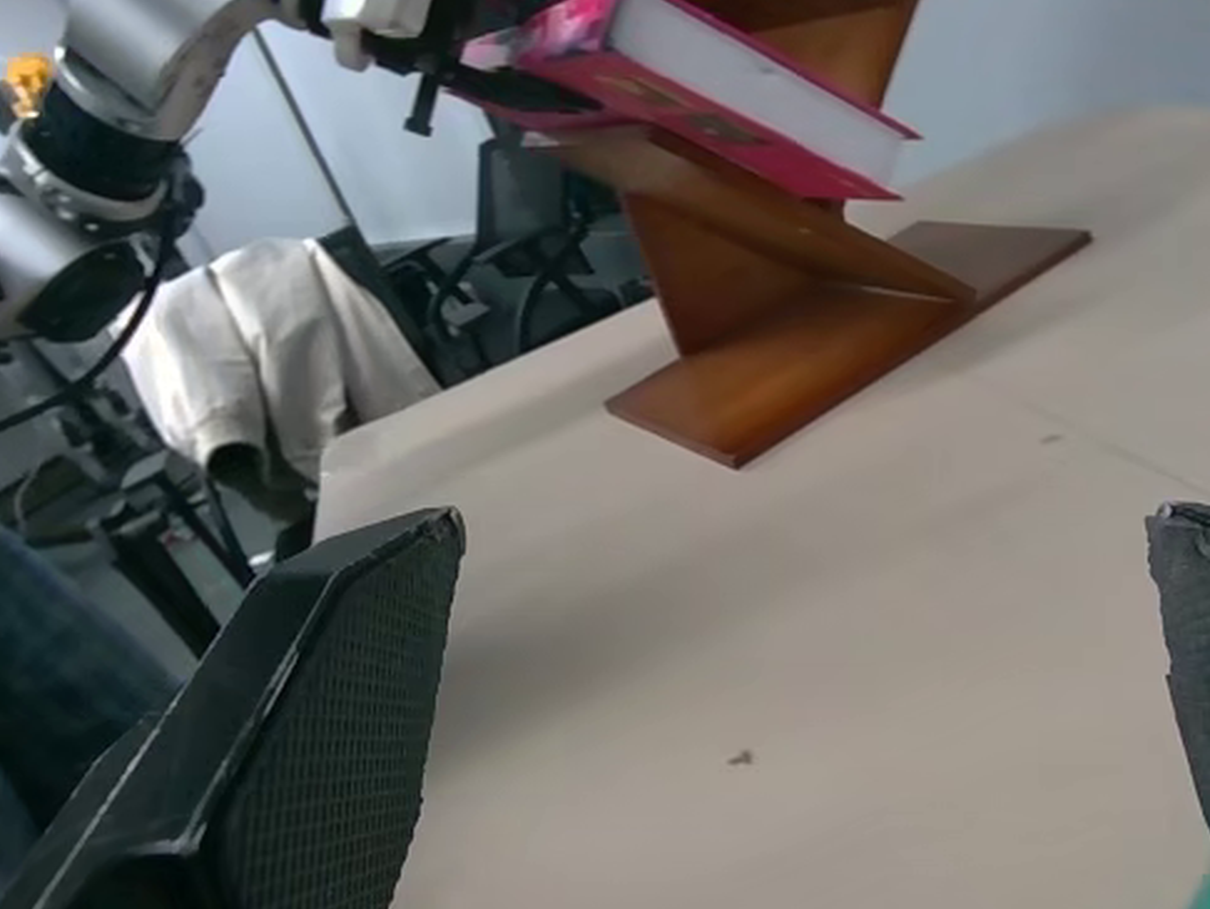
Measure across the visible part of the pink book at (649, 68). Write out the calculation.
Physical size ≈ 19.5 cm
Edge pixels: (506, 32), (914, 135)
Size in the image = sqrt((914 - 506)^2 + (135 - 32)^2) = 421 px
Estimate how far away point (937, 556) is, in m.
0.395
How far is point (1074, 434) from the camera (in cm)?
43.8
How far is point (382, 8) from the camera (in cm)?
39.9
